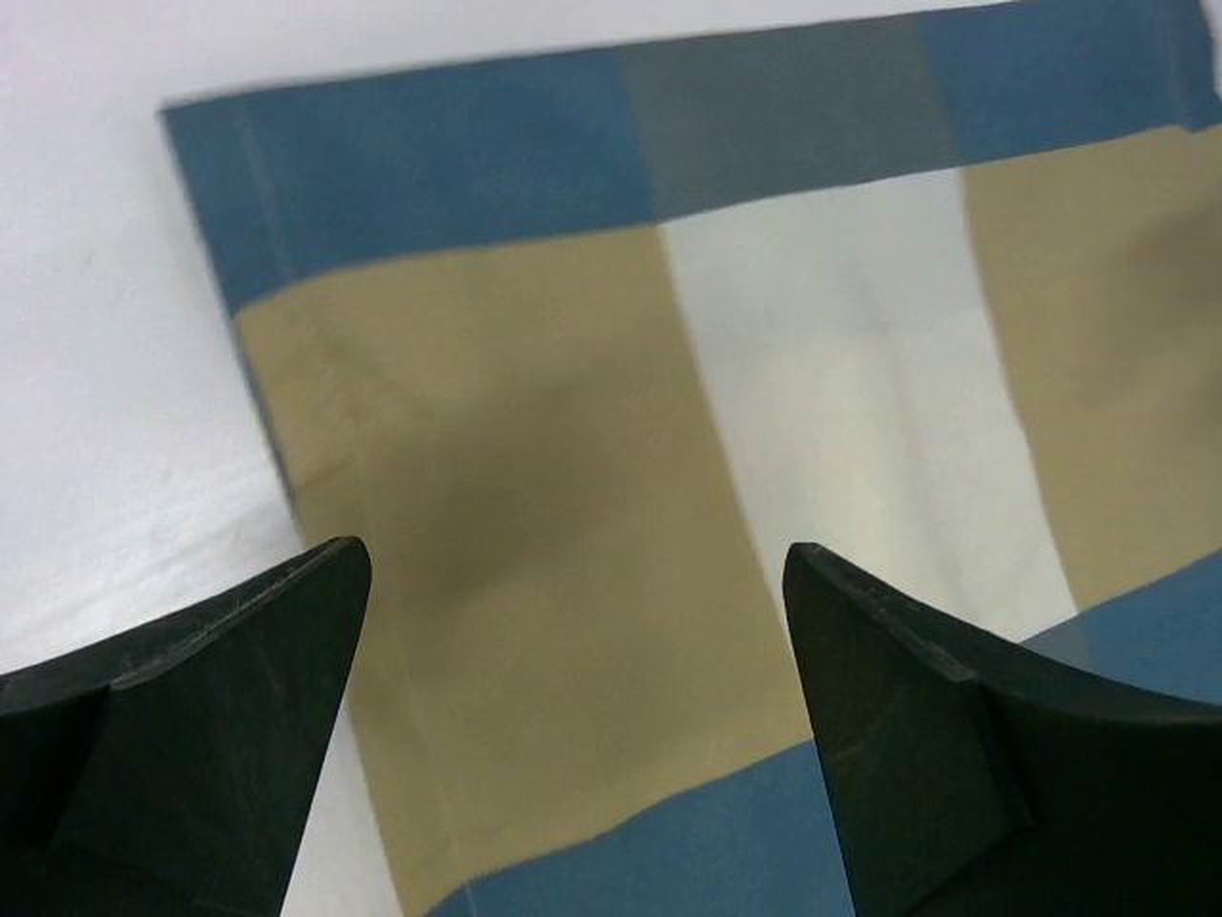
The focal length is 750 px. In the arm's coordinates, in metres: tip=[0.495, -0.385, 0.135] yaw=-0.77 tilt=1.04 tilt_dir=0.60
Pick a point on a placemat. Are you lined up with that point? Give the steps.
Placemat: at (631, 383)
Spot straight below the gripper: (488, 557)
Offset right in the picture ~ 0.045 m
Offset up in the picture ~ 0.059 m
Picture right, in the arm's axes = (cos(yaw), sin(yaw)) = (cos(-0.77), sin(-0.77)) = (0.718, -0.696)
Picture up, in the arm's axes = (-sin(yaw), cos(yaw)) = (0.696, 0.718)
Move = offset right * picture right + offset up * picture up = 0.045 * (0.718, -0.696) + 0.059 * (0.696, 0.718) = (0.073, 0.011) m
New position = tip + move = (0.495, -0.385) + (0.073, 0.011) = (0.568, -0.374) m
Distance to move = sqrt(0.073**2 + 0.011**2) = 0.074 m
Lined up (within 0.02 m)? 0.074 >= 0.02, so no
